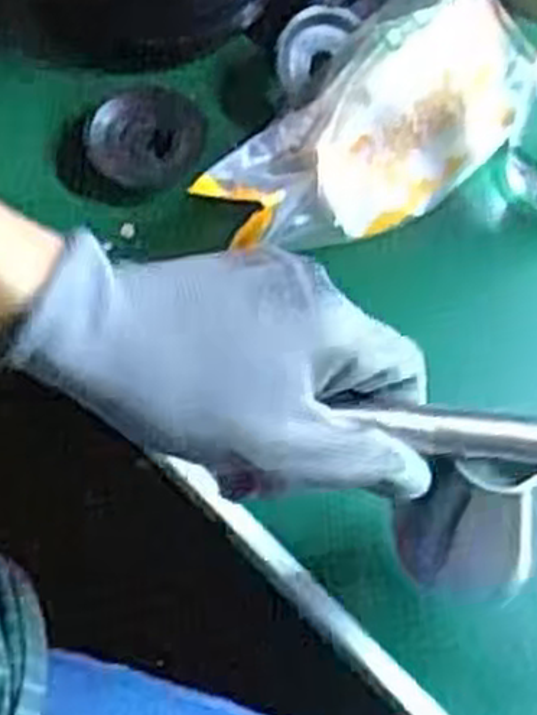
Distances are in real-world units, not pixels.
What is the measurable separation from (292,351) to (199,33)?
0.290m

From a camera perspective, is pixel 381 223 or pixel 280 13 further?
pixel 280 13

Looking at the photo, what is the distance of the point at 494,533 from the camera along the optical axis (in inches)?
17.20

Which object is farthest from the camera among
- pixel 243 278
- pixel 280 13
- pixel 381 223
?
pixel 280 13

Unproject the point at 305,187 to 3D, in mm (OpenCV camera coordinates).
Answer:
(17, -80, 520)

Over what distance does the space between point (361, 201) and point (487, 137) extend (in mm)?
89

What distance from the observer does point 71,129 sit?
1.909 ft

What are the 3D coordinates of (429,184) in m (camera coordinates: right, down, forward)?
(0.081, -0.087, 0.562)

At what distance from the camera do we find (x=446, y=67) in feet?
1.844

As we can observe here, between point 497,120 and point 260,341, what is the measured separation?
26.9 cm

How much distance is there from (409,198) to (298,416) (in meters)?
0.209

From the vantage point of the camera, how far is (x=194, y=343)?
0.370 metres

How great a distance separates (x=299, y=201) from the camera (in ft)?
1.717

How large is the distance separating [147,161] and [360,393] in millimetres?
221

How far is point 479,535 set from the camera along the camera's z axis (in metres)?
0.439

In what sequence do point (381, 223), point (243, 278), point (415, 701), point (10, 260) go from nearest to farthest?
point (10, 260), point (243, 278), point (415, 701), point (381, 223)

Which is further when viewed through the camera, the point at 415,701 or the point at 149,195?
the point at 149,195

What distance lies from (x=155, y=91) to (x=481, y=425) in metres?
0.276

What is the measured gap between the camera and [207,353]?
0.369 m

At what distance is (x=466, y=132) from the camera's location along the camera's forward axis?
0.571 meters

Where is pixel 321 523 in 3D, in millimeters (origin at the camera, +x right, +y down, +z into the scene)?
(23, 73, 507)

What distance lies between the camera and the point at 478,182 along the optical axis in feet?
1.935
